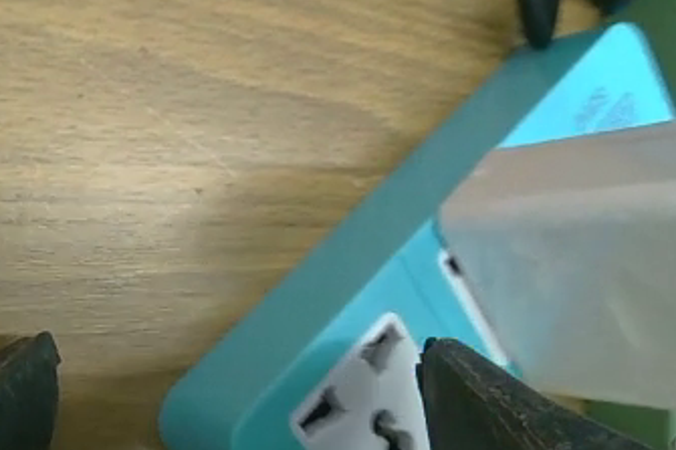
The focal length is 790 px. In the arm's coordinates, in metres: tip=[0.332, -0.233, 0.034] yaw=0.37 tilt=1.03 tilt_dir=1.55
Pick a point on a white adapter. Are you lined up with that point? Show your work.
White adapter: at (638, 267)
Going straight down, the gripper lands at: (180, 346)
Error right in the picture ≈ 0.053 m
Error up in the picture ≈ 0.015 m
Picture right, in the arm's axes = (cos(yaw), sin(yaw)) = (cos(0.37), sin(0.37)) = (0.932, 0.362)
Picture up, in the arm's axes = (-sin(yaw), cos(yaw)) = (-0.362, 0.932)
Move = error right · picture right + error up · picture up = 0.053 · (0.932, 0.362) + 0.015 · (-0.362, 0.932) = (0.044, 0.033) m
New position = tip + move = (0.332, -0.233) + (0.044, 0.033) = (0.376, -0.200) m
Length of the move = √(0.044² + 0.033²) = 0.055 m
Lined up (within 0.02 m)? 0.055 ≥ 0.02, so no
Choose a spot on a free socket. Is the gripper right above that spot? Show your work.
Free socket: at (360, 422)
Going straight down, the gripper lands at: (180, 346)
Error right in the picture ≈ 0.026 m
Error up in the picture ≈ -0.014 m
Picture right, in the arm's axes = (cos(yaw), sin(yaw)) = (cos(0.37), sin(0.37)) = (0.932, 0.362)
Picture up, in the arm's axes = (-sin(yaw), cos(yaw)) = (-0.362, 0.932)
Move = error right · picture right + error up · picture up = 0.026 · (0.932, 0.362) + (-0.014) · (-0.362, 0.932) = (0.029, -0.004) m
New position = tip + move = (0.332, -0.233) + (0.029, -0.004) = (0.361, -0.237) m
Length of the move = √(0.029² + (-0.004)²) = 0.029 m
Lined up (within 0.02 m)? 0.029 ≥ 0.02, so no
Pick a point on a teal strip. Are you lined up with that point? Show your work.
Teal strip: at (370, 293)
Going straight down, the gripper lands at: (180, 346)
Error right in the picture ≈ 0.028 m
Error up in the picture ≈ 0.011 m
Picture right, in the arm's axes = (cos(yaw), sin(yaw)) = (cos(0.37), sin(0.37)) = (0.932, 0.362)
Picture up, in the arm's axes = (-sin(yaw), cos(yaw)) = (-0.362, 0.932)
Move = error right · picture right + error up · picture up = 0.028 · (0.932, 0.362) + 0.011 · (-0.362, 0.932) = (0.022, 0.020) m
New position = tip + move = (0.332, -0.233) + (0.022, 0.020) = (0.354, -0.213) m
Length of the move = √(0.022² + 0.020²) = 0.030 m
Lined up (within 0.02 m)? 0.030 ≥ 0.02, so no
